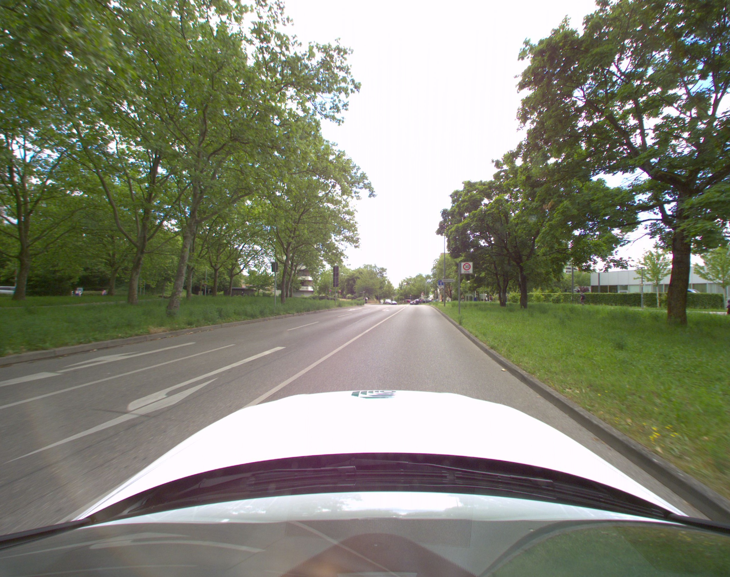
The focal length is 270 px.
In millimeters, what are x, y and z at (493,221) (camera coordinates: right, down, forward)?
(8242, -4308, 18236)

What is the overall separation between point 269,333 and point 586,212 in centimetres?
1203

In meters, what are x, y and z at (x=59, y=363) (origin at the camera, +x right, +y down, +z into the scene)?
(-6.46, 1.57, 5.67)

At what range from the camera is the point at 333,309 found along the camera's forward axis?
2380cm

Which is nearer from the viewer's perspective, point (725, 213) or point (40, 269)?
point (725, 213)

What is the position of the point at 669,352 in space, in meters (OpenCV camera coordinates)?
(5.92, 1.27, 5.40)

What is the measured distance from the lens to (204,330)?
10349 millimetres

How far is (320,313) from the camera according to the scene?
19.7 meters

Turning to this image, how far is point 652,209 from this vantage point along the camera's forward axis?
35.2 feet

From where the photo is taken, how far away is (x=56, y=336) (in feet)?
21.8

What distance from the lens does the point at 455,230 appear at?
17213 mm

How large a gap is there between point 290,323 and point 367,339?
580 cm

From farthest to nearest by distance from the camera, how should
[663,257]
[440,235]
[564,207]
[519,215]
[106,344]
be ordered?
[663,257] → [440,235] → [519,215] → [564,207] → [106,344]

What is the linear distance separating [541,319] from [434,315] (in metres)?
6.63

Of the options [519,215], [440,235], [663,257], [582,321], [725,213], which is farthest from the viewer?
[663,257]

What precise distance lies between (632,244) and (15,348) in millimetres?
14817

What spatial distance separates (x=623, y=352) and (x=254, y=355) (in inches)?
309

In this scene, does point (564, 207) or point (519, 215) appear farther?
point (519, 215)

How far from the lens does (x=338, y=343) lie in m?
7.90

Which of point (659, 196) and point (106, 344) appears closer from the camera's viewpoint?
point (106, 344)

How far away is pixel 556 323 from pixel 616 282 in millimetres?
61170

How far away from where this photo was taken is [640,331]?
7.78m

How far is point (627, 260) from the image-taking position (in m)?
7.06
